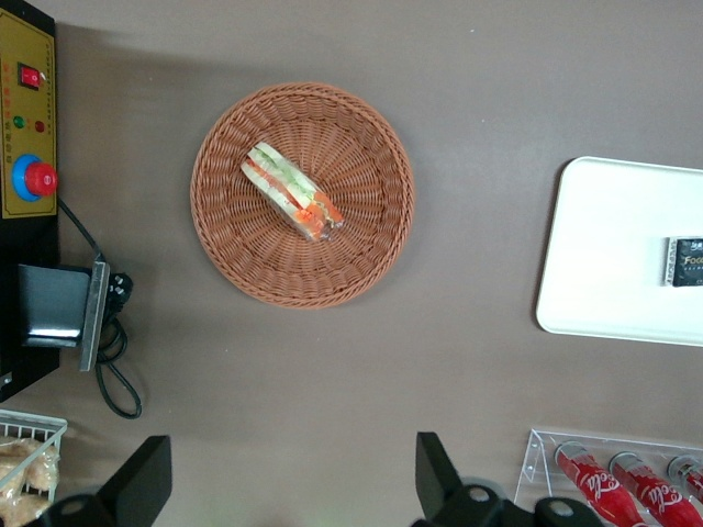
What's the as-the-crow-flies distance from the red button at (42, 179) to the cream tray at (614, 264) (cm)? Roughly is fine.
Roughly 80 centimetres in a straight line.
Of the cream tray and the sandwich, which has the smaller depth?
The sandwich, it seems.
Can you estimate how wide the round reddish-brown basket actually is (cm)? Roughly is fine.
About 29 centimetres across.
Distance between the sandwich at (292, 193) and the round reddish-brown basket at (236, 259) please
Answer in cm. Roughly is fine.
Straight line: 16 centimetres.
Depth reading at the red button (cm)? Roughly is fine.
Approximately 53 centimetres.
